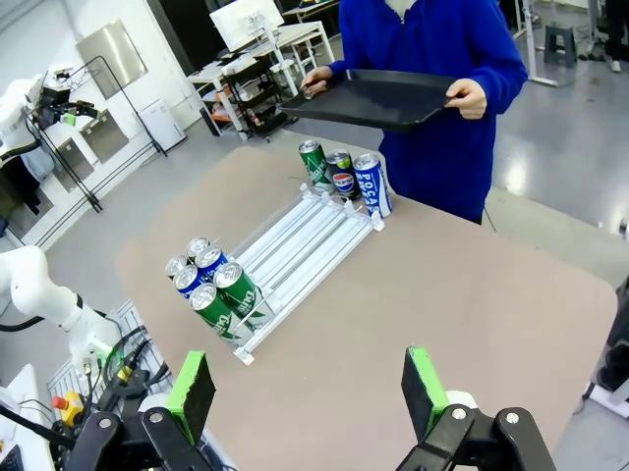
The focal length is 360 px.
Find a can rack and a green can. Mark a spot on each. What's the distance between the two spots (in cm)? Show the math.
Can rack: at (300, 244), depth ≈ 74.8 cm
Green can: at (232, 282), depth ≈ 53.9 cm
Gap across the image ≈ 11.2 cm
Depth gap = 74.8 - 53.9 = 20.9 cm
Straight-line distance = √(gap across the image² + depth gap²) = √(11.2² + 20.9²) = 23.7 cm
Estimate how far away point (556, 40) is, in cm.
282.3
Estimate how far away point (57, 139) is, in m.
3.25
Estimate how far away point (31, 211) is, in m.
3.32
